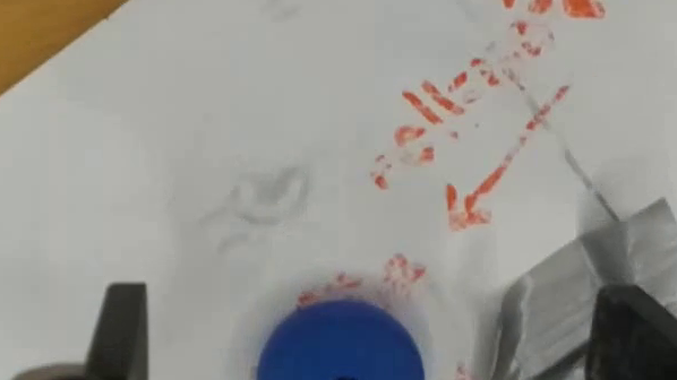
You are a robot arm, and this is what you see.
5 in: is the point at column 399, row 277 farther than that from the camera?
Yep.
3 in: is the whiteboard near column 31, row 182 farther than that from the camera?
Yep.
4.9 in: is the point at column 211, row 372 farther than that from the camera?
Yep.
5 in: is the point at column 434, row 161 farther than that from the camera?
Yep.
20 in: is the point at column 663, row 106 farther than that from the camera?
Nope.
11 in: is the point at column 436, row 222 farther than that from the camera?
Nope.
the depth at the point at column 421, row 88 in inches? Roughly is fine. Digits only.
7
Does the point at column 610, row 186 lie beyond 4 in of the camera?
Yep.
